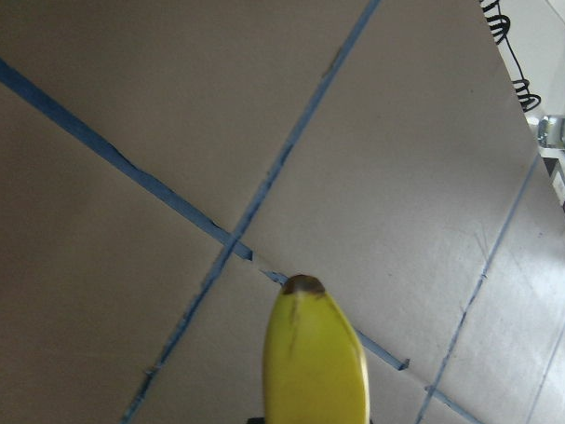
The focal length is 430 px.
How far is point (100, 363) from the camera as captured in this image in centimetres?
30.1

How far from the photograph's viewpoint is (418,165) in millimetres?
523

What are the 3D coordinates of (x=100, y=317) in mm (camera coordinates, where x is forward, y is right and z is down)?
(295, -124, 72)

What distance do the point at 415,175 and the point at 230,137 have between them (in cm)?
27.4

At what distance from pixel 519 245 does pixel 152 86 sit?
685mm

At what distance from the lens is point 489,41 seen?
0.583 metres

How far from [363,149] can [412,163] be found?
0.316 ft

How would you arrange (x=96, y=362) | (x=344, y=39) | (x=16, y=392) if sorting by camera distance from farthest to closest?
1. (x=344, y=39)
2. (x=96, y=362)
3. (x=16, y=392)

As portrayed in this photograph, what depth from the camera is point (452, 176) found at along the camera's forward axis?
58.6cm

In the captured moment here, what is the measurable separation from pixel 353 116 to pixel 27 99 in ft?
0.937

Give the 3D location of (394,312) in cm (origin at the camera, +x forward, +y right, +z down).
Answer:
(54.5, 14.0, 12.6)

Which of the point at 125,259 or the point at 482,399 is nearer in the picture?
the point at 125,259

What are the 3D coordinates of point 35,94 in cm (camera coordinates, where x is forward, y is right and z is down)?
(24.6, -14.1, -6.7)

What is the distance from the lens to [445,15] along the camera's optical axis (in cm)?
50.6

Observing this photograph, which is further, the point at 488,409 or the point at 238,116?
the point at 488,409

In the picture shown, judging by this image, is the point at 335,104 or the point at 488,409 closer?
the point at 335,104

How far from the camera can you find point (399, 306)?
551 millimetres

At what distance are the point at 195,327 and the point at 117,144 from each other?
0.156 metres

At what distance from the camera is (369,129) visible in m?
0.450

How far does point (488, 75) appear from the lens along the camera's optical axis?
59.9 centimetres

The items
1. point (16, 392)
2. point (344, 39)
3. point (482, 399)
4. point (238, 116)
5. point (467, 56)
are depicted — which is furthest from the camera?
point (482, 399)

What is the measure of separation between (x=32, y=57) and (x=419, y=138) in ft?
1.337

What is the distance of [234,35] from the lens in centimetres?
32.5
